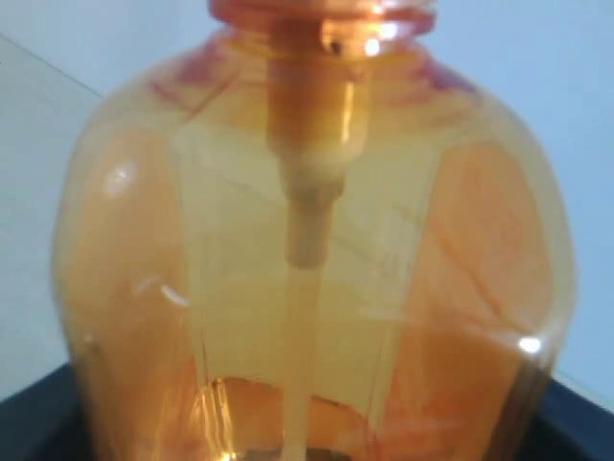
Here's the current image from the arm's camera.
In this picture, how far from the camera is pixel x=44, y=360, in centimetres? 35.8 cm.
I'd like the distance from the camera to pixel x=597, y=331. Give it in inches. 19.6 in.
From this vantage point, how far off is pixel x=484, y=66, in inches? 15.4 in.
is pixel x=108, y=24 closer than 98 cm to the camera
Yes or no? Yes.
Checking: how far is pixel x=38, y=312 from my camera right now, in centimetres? 38.0 cm.
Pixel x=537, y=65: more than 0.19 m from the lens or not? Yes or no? Yes.
